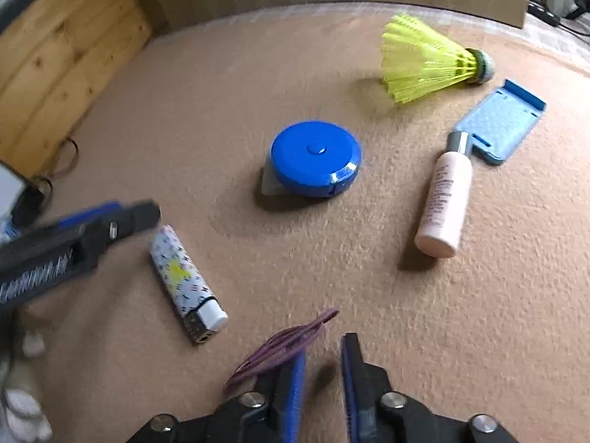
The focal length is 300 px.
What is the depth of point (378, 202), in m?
0.168
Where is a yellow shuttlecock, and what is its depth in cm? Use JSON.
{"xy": [423, 62], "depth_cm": 15.3}
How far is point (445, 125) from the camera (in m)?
0.173
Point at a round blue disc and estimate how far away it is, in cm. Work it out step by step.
Position in the image: (316, 157)
Edge pixels: (270, 159), (361, 159)
Apparent size = 361 − 270 = 91 px
Real size ≈ 5.4 cm
Depth = focal length × real size / apparent size = 300 × 5.4 / 91 = 17.8 cm
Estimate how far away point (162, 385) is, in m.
0.166
